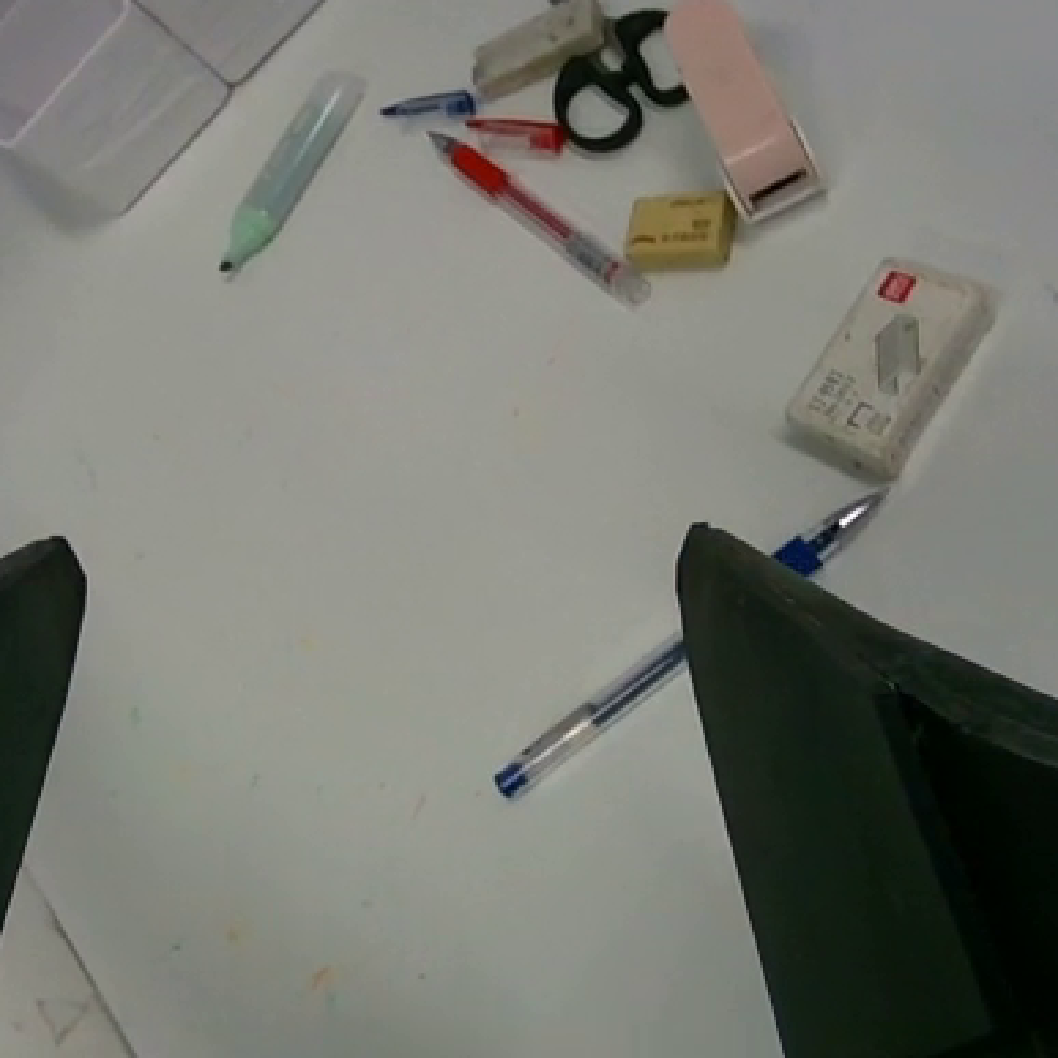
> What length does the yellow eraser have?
3 cm
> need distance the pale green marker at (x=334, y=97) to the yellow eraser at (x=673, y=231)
20 cm
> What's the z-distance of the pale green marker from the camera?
48 cm
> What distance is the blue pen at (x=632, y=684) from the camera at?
31 cm
